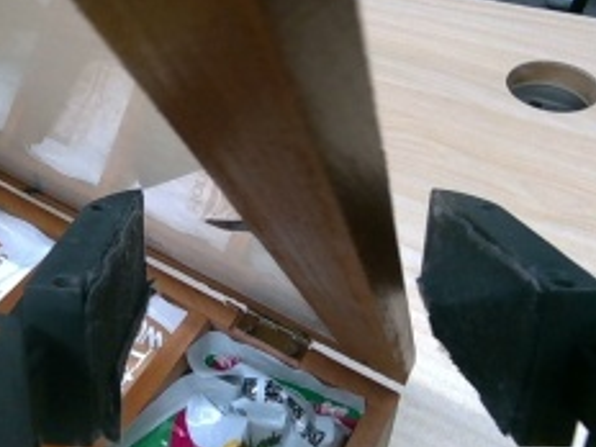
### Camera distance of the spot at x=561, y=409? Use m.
0.078 meters

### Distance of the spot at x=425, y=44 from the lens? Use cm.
37.0 centimeters

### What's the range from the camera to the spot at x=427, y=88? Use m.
0.339 meters

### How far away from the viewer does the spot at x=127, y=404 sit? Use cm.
16.6 centimeters

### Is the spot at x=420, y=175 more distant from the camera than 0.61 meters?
no

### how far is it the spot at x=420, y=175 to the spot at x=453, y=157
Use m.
0.022 meters

